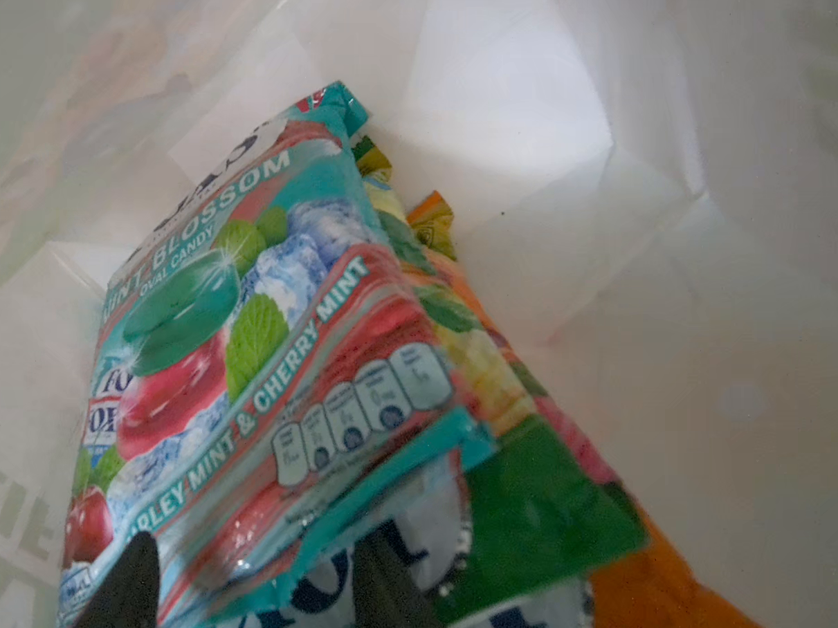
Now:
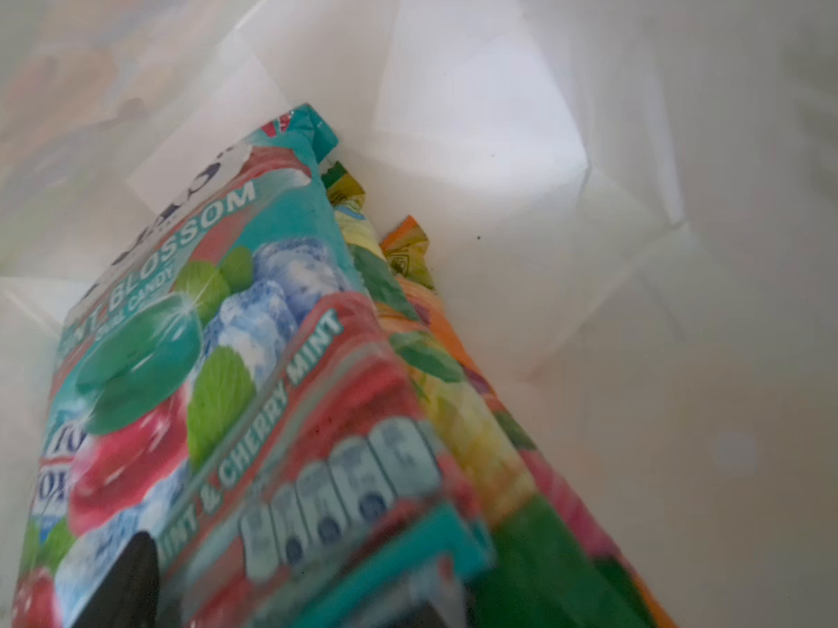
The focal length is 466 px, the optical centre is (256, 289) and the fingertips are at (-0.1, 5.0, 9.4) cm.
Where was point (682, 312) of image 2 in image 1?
[699, 278]
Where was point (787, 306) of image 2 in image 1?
[801, 271]
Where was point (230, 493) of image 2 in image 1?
[264, 418]
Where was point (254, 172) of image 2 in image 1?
[289, 142]
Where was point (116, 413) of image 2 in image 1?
[160, 356]
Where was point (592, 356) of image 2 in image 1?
[610, 322]
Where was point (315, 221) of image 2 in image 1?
[345, 184]
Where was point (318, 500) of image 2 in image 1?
[344, 415]
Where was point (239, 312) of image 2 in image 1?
[274, 263]
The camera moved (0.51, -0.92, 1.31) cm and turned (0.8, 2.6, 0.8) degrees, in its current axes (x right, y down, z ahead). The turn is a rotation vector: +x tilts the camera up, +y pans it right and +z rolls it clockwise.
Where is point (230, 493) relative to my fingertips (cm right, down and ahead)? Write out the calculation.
Match in image 1: (264, 418)
Lens distortion: small
Corrected for the turn = (264, 418) rotated by (-0.8, -2.6, -0.8) degrees = (245, 425)
Parallax in y = 425 - 493 = -68 px
Pixels from centre = 425 - 289 = 136 px
Depth = (focal length * move down - pixels from centre * move ahead) / parallax = (466 * (-0.92) - 136 * 1.31) / (-68) = (-428.72 - 178.16) / (-68) = -606.88 / (-68) = 8.9 cm
Right of the camera ~ -0.5 cm
Down from the camera ~ 3.7 cm
Offset = (right, down, depth) - fingertips = (-0.5, 3.7, 8.9) - (-0.1, 5.0, 9.4) = (-0.4, -1.3, -0.5) cm
Would the fingertips close on that exact spot? maybe
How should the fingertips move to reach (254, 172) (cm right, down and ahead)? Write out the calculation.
Match in image 1: (289, 142)
Lens distortion: small, but non-square pixels can throw off triangulation
Depth by eye ~ 13.5 cm
Right of the camera ~ 0.0 cm
Down from the camera ~ -3.2 cm
Offset = (right, down, depth) - fingertips = (0.0, -3.2, 13.5) - (-0.1, 5.0, 9.4) = (0.1, -8.2, 4.1) cm
Would the fingertips close on that exact spot? no
